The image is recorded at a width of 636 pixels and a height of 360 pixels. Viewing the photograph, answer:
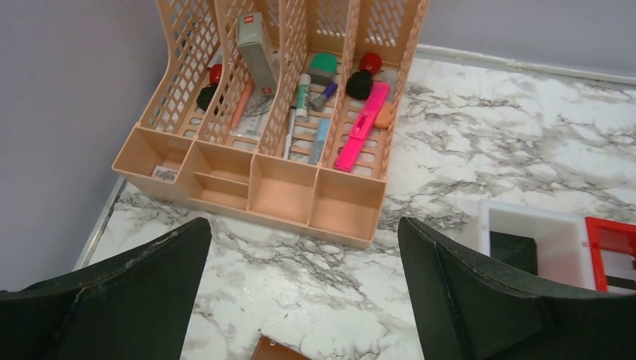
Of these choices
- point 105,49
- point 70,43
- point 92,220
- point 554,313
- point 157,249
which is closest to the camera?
point 554,313

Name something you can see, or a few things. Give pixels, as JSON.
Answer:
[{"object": "card holder", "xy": [280, 349]}]

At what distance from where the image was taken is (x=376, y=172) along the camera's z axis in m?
0.48

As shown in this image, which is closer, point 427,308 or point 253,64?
point 427,308

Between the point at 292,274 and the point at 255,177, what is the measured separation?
13.4cm

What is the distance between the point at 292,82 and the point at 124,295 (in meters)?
0.46

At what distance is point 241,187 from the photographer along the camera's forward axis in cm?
41.9

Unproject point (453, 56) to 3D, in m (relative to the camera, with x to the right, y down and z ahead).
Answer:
(0.236, -0.228, 0.578)

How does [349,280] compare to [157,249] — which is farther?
[349,280]

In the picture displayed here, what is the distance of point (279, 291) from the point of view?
41.4cm

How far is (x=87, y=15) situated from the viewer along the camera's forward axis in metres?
0.41

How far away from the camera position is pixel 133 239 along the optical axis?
1.445 ft

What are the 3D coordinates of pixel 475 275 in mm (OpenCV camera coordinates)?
(39, 23, 81)

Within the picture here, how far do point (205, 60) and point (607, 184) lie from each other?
64.7 cm

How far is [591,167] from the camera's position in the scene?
0.49 meters

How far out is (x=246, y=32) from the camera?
1.395 feet

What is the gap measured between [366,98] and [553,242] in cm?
32.4

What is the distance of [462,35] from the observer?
556 mm
